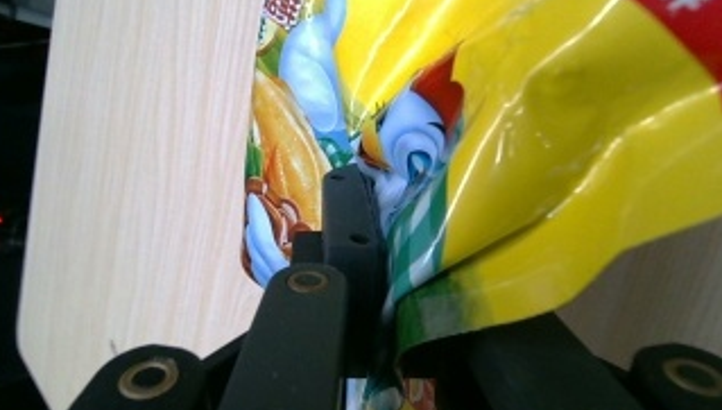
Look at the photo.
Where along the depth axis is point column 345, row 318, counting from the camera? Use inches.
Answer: 3 inches
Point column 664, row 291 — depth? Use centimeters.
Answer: 13 centimeters
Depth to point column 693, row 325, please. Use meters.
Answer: 0.12 meters
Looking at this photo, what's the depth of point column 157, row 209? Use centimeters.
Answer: 29 centimeters
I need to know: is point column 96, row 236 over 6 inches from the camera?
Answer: Yes
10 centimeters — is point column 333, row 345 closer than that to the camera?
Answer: Yes
